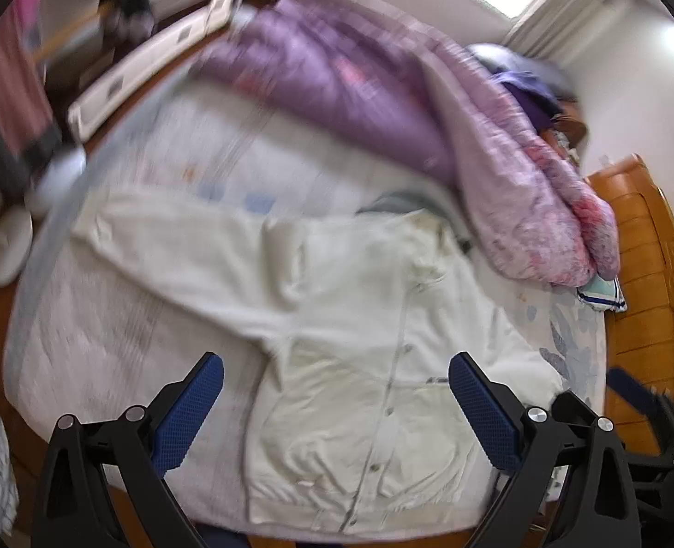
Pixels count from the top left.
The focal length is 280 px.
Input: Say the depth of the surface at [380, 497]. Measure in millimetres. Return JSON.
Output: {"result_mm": 417}
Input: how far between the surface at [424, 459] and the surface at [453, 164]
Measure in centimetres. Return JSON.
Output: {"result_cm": 70}
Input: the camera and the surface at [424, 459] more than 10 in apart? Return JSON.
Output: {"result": true}
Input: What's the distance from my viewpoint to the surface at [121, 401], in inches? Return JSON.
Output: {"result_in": 13}
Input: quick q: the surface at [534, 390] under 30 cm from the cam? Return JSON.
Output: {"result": false}
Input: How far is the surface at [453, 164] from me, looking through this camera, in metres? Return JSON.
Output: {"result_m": 0.66}
